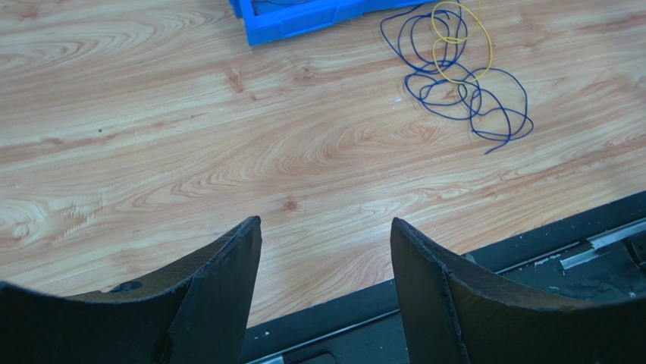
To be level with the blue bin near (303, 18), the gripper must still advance 12.4 inches.
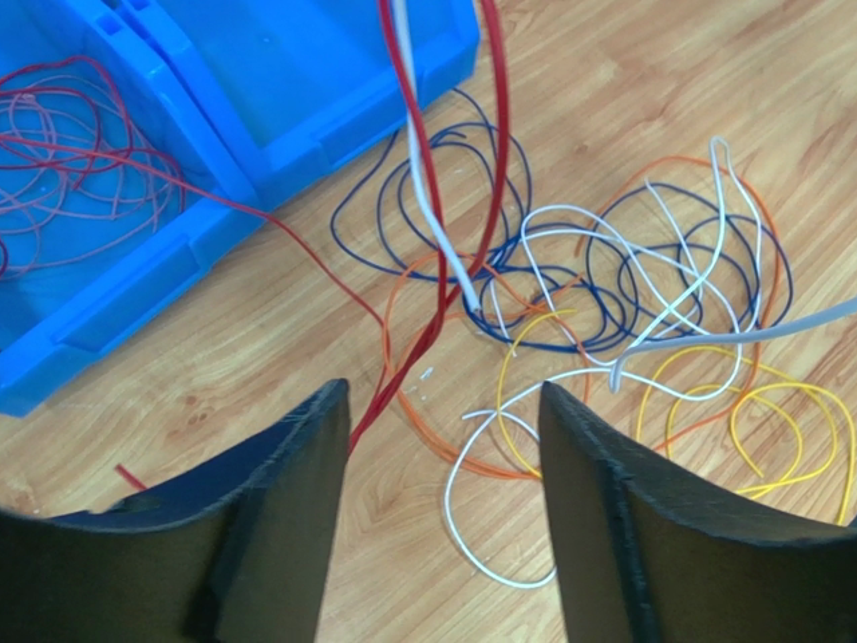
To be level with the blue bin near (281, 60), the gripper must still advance 11.2 inches.
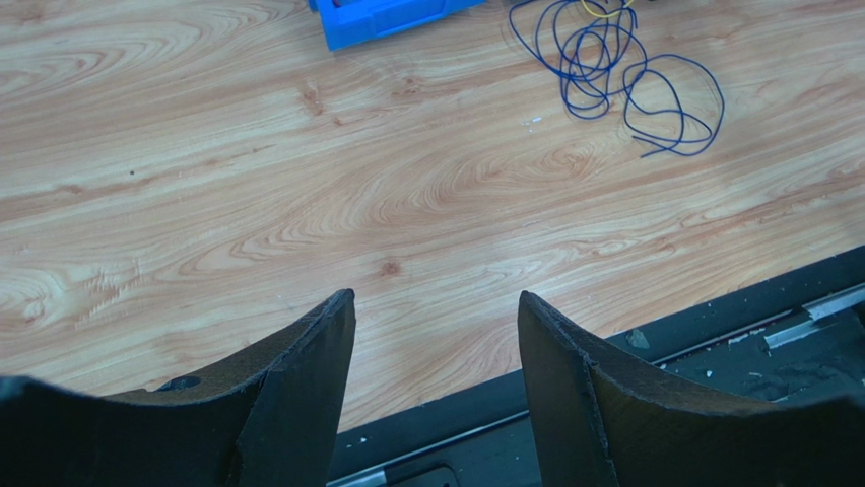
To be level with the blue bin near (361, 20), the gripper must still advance 11.6 inches.
